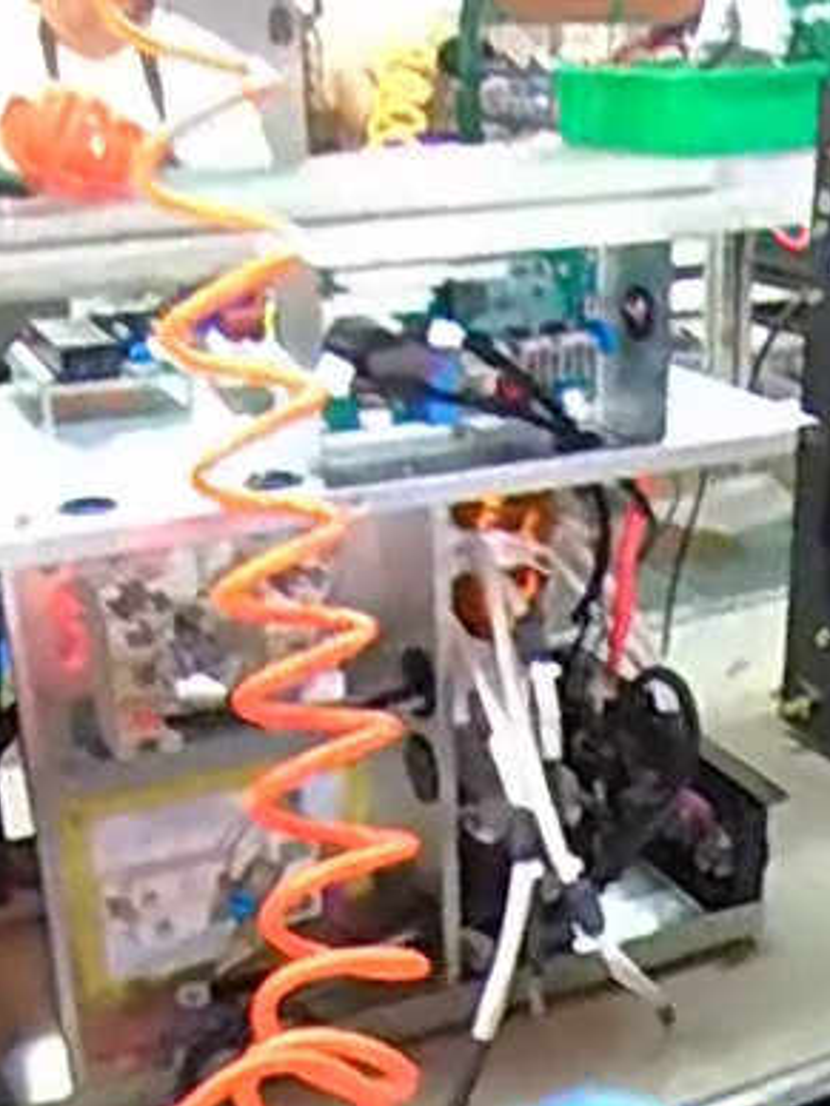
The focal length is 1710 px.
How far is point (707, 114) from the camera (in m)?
1.508
